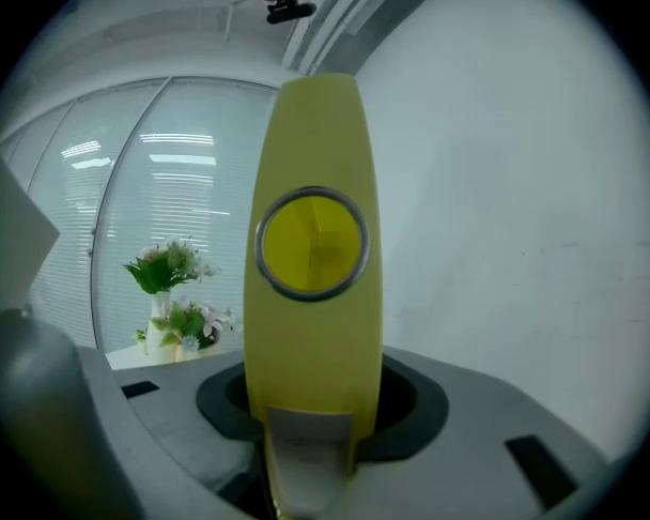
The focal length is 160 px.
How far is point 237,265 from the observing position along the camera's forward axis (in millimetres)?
744

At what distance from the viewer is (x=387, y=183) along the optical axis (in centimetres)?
67.0

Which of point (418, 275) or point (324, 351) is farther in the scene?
point (418, 275)

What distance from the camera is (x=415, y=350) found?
0.482m

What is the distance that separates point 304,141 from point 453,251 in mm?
525

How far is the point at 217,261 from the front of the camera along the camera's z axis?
70.8 cm

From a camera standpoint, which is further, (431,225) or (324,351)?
(431,225)

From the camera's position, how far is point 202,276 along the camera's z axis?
1.299ft

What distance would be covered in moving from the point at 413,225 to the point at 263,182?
23.85 inches

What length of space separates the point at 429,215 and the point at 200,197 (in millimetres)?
1058

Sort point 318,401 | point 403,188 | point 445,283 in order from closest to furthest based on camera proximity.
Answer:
point 318,401 < point 445,283 < point 403,188

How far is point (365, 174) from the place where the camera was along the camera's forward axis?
66mm

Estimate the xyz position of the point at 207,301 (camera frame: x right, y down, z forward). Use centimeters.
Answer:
(-55.7, 19.9, 66.2)

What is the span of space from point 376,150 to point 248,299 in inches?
37.57

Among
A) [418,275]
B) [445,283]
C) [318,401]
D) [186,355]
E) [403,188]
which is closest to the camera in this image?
[318,401]

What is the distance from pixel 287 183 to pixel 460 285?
0.528m

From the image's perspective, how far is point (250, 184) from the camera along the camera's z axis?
0.817 metres

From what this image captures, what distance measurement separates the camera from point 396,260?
61.0 cm

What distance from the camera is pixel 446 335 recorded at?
0.397 m

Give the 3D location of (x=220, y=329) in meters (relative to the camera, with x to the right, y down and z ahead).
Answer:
(-0.254, 0.170, 0.339)

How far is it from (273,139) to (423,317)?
0.598m

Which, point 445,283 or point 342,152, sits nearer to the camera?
point 342,152

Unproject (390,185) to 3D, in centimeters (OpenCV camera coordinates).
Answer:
(29.4, -33.1, 65.3)
